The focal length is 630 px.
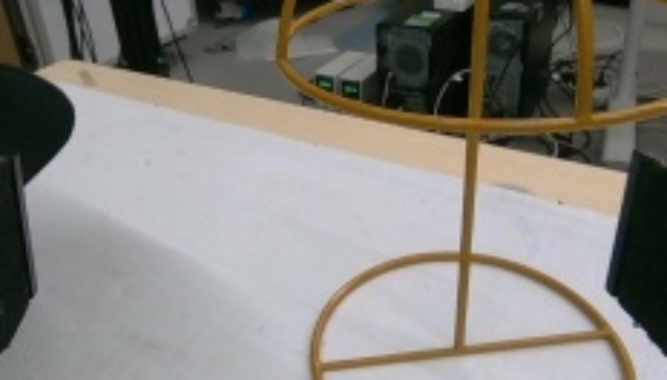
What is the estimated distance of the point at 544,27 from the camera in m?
1.844

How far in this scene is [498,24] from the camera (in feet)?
5.724

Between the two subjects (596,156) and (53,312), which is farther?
(596,156)

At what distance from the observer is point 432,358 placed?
1.124 feet

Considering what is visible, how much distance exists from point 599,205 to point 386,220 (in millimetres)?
145

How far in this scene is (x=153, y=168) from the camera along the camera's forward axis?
0.530 meters

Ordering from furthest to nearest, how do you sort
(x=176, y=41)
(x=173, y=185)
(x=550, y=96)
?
(x=176, y=41)
(x=550, y=96)
(x=173, y=185)

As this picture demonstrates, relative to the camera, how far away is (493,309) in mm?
370

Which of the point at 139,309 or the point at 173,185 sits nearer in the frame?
the point at 139,309

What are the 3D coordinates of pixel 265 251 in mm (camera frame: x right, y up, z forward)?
(-47, -42, 425)

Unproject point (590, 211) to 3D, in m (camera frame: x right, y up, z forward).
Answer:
(0.169, -0.013, 0.444)

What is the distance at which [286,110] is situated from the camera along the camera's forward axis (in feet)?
2.020

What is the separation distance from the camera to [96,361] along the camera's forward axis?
0.347m

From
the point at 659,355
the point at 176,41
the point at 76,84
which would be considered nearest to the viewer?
the point at 659,355

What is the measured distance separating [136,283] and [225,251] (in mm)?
63

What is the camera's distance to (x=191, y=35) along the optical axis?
2990 millimetres

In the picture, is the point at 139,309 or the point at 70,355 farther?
the point at 139,309

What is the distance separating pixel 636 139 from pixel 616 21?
2.588 ft

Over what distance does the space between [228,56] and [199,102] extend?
213.1 cm

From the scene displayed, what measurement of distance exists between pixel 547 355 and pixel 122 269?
10.43 inches

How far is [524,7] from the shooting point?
1.790 meters

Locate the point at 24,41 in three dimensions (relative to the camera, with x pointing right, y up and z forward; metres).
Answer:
(-1.099, 0.525, 2.073)

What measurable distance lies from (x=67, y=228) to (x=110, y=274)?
77 mm
